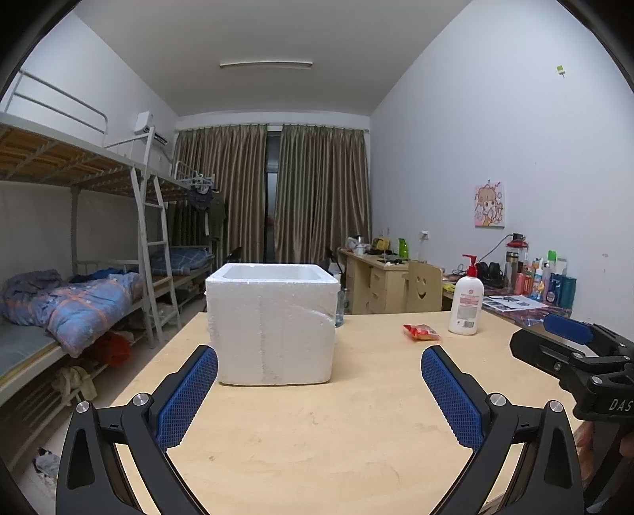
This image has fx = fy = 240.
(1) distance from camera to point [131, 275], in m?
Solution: Looks like 1.263 m.
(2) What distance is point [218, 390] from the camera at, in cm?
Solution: Somewhere near 30.5 cm.
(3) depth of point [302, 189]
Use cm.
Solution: Around 357.4 cm.
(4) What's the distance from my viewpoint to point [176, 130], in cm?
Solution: Around 315.8 cm.
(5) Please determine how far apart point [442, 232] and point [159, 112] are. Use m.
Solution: roughly 4.135 m
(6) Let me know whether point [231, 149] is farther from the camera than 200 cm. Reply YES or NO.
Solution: YES
